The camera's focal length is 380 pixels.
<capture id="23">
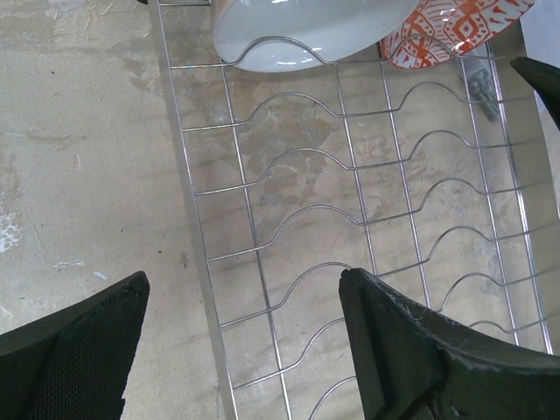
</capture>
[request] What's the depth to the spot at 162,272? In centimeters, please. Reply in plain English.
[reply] Approximately 24.9cm.
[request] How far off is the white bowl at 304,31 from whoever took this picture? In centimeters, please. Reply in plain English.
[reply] It's roughly 25.8cm from the lens.
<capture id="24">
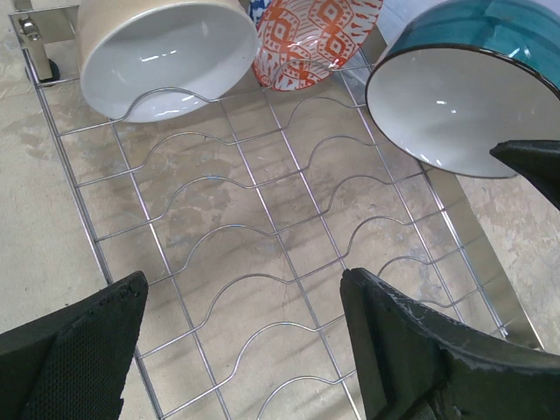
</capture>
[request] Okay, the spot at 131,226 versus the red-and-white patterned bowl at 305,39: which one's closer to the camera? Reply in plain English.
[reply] The spot at 131,226 is in front.
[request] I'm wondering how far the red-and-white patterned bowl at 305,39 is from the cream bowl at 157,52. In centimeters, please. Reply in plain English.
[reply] 14.2cm
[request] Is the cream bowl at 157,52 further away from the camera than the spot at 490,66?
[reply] Yes
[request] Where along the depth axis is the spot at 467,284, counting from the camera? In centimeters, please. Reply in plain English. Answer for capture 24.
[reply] 39.3cm from the camera.
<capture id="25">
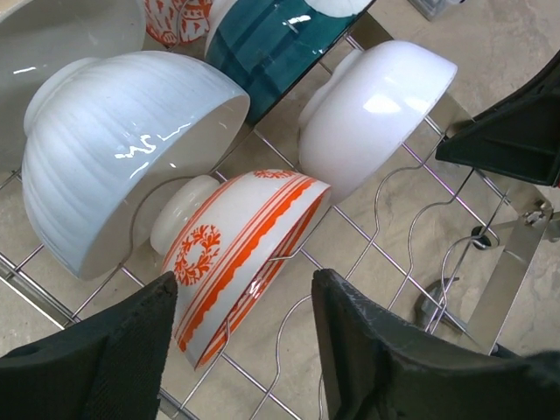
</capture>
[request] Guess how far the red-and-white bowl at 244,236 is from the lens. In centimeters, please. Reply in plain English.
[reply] Estimated at 14.8cm.
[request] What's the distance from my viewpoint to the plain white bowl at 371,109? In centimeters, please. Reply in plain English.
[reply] Around 19.2cm.
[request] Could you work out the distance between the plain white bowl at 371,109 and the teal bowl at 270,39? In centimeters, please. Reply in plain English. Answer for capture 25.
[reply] The distance is about 6.1cm.
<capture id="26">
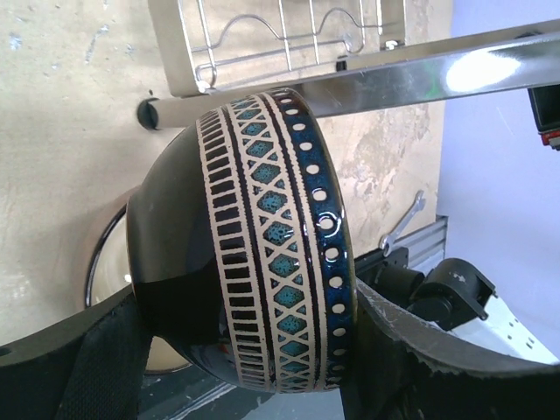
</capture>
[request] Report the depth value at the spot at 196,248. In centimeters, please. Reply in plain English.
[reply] 9.7cm from the camera.
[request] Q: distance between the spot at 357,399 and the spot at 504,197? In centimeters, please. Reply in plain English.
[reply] Estimated: 72.1cm.
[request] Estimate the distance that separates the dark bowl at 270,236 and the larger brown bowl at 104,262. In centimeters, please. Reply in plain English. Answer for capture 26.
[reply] I'd say 20.7cm.
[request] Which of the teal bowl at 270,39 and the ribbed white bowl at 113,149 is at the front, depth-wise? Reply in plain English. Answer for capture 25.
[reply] The nearer one is the ribbed white bowl.
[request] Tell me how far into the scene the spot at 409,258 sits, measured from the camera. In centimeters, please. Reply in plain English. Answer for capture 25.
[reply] Roughly 33.4cm from the viewpoint.
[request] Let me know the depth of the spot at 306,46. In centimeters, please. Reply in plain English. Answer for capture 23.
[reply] Its depth is about 25.6cm.
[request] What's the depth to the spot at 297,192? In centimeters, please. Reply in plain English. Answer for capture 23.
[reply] 29.6cm.
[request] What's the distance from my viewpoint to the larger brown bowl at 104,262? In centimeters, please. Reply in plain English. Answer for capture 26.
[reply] It's roughly 25.9cm from the lens.
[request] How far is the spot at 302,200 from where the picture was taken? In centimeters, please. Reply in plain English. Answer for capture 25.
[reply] About 16.0cm.
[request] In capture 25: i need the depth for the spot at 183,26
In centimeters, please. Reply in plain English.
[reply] Roughly 25.2cm from the viewpoint.
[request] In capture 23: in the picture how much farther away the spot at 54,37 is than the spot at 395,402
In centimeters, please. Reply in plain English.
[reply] Close to 13.4cm.
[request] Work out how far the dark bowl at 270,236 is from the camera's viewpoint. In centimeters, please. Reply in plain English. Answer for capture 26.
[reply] About 9.3cm from the camera.
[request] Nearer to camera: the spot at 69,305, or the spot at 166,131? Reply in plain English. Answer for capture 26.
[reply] Should be the spot at 69,305.
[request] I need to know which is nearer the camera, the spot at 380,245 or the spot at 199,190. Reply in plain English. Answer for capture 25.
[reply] Should be the spot at 199,190.
